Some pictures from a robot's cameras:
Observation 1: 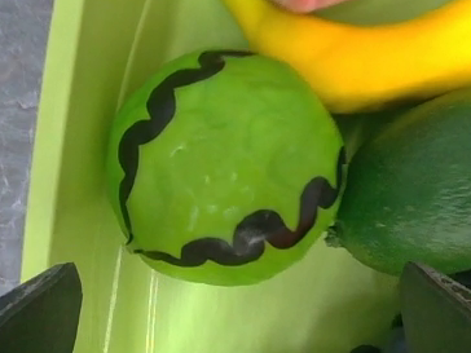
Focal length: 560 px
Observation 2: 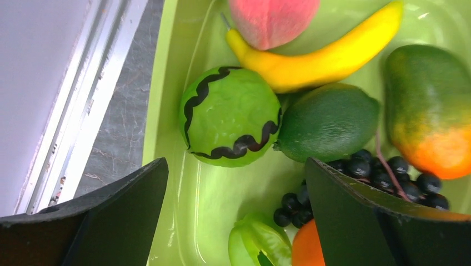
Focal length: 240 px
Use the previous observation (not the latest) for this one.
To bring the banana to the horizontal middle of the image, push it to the left.
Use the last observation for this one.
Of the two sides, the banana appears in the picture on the right.
